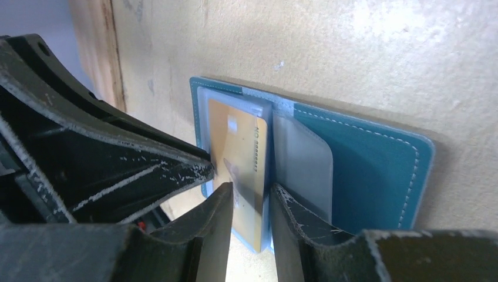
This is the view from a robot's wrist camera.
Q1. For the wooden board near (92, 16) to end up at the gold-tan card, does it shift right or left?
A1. right

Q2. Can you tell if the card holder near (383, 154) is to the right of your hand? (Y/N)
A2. Y

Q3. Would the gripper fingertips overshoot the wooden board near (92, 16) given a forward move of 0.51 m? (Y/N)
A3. Y

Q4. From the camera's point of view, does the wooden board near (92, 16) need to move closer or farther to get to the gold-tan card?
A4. closer

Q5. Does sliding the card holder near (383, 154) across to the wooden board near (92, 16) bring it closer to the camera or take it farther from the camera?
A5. farther

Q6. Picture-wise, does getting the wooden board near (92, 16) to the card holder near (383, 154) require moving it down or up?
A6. down

